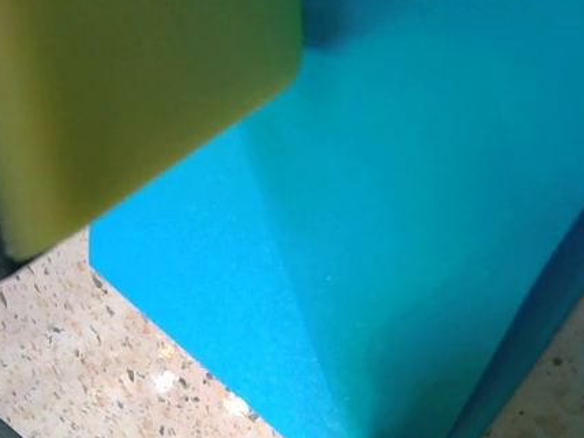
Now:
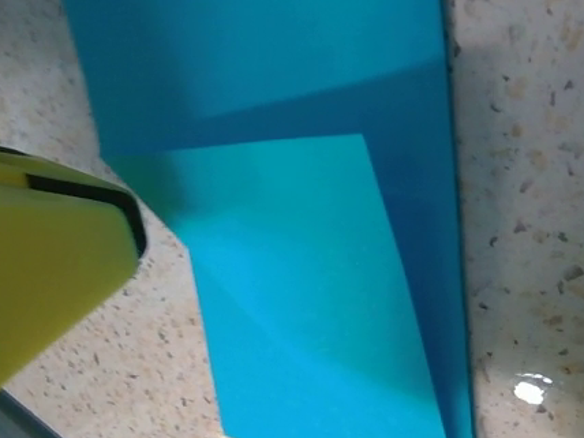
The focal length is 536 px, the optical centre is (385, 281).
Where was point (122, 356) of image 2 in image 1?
[39, 301]
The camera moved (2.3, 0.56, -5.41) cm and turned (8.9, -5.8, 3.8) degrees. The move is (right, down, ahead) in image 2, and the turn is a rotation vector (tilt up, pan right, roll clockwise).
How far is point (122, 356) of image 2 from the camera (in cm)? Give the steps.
Match in image 1: (39, 301)
Lens distortion: small
Corrected for the turn = (39, 301) rotated by (-8.9, 5.8, -3.8) degrees = (110, 402)
Shift in y = 402 - 356 = 46 px
Pixels from centre = 402 - 281 = 121 px
Depth = (focal length * move down - pixels from centre * move ahead) / shift = (536 * 0.56 - 121 * (-5.41)) / 46 = (300.16 - (-654.61)) / 46 = 954.77 / 46 = 20.8 cm
